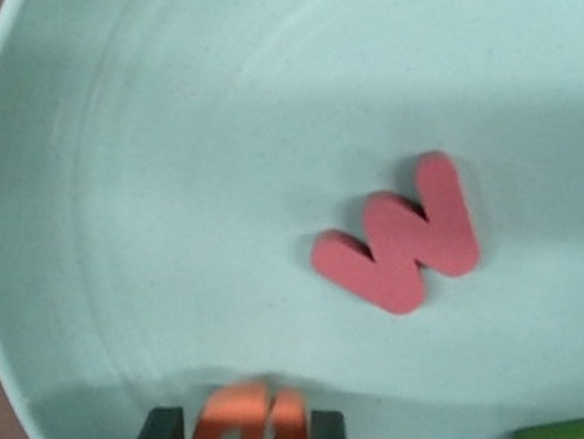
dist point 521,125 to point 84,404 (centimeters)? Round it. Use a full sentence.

The Euclidean distance from point 521,125 to point 84,404 measures 11 cm.

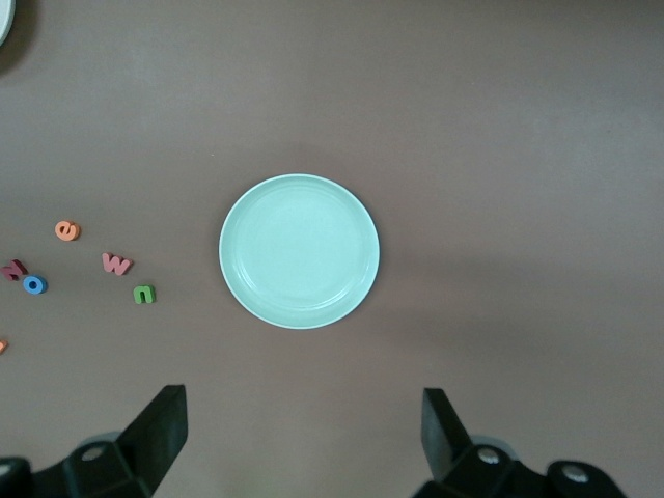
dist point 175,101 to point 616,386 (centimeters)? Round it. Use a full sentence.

The Euclidean distance from point 175,101 to point 616,386 measures 71 cm.

